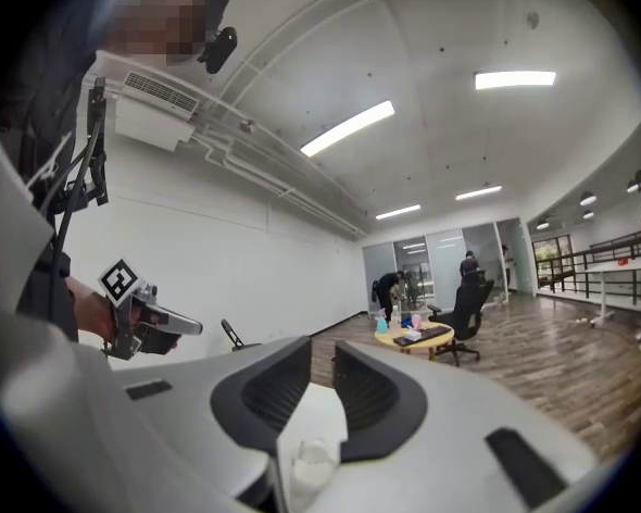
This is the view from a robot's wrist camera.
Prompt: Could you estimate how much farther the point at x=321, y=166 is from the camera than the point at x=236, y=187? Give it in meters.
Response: 1.00

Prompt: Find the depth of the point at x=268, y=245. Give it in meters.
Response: 2.91

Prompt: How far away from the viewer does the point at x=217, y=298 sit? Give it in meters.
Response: 2.00

